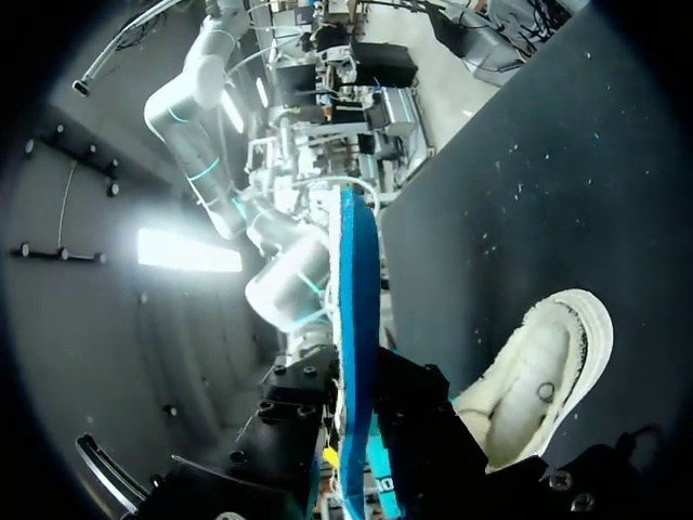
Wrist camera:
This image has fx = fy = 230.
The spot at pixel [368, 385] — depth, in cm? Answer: Roughly 7.3 cm from the viewpoint.
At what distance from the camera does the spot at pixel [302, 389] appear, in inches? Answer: That's 2.7 in.
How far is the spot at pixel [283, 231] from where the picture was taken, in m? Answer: Approximately 0.422 m.
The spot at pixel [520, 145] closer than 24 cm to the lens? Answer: Yes
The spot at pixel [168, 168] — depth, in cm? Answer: It's 215.7 cm away.
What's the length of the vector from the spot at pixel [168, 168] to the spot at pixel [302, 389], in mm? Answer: 3548 mm
